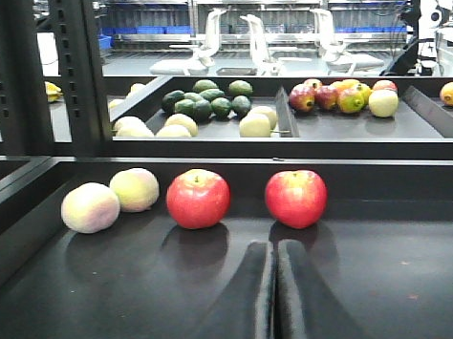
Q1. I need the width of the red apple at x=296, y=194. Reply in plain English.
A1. The width of the red apple at x=296, y=194 is 94 millimetres.

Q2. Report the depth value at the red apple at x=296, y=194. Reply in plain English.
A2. The depth at the red apple at x=296, y=194 is 719 millimetres.

